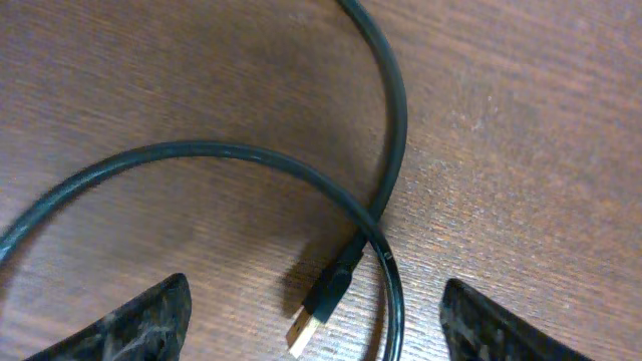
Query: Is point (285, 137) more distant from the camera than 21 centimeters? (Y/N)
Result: N
